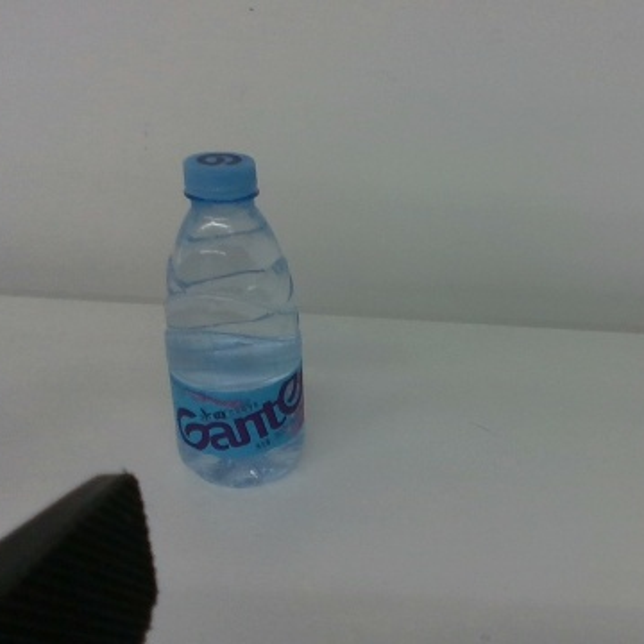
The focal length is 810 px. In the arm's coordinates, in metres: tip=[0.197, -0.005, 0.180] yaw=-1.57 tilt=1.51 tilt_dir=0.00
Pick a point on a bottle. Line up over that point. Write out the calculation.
Bottle: pixel (229, 306)
Going straight down, the gripper lands: below the picture
Gap right in the picture ~ -0.097 m
Gap up in the picture ~ 0.263 m
Picture right, in the arm's axes = (cos(yaw), sin(yaw)) = (cos(-1.57), sin(-1.57)) = (0.001, -1.000)
Picture up, in the arm's axes = (-sin(yaw), cos(yaw)) = (1.000, 0.001)
Move = gap right * picture right + gap up * picture up = -0.097 * (0.001, -1.000) + 0.263 * (1.000, 0.001) = (0.263, 0.097) m
New position = tip + move = (0.197, -0.005) + (0.263, 0.097) = (0.460, 0.092) m
Length of the move = sqrt(0.263**2 + 0.097**2) = 0.280 m
Lined up to begin with (within 0.02 m)? 0.280 >= 0.02, so no
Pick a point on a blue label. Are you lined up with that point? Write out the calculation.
Blue label: pixel (235, 423)
Going straight down, the gripper lands: below the picture
Gap right in the picture ~ -0.094 m
Gap up in the picture ~ 0.258 m
Picture right, in the arm's axes = (cos(yaw), sin(yaw)) = (cos(-1.57), sin(-1.57)) = (0.001, -1.000)
Picture up, in the arm's axes = (-sin(yaw), cos(yaw)) = (1.000, 0.001)
Move = gap right * picture right + gap up * picture up = -0.094 * (0.001, -1.000) + 0.258 * (1.000, 0.001) = (0.258, 0.094) m
New position = tip + move = (0.197, -0.005) + (0.258, 0.094) = (0.455, 0.089) m
Length of the move = sqrt(0.258**2 + 0.094**2) = 0.275 m
Lined up (within 0.02 m)? 0.275 >= 0.02, so no
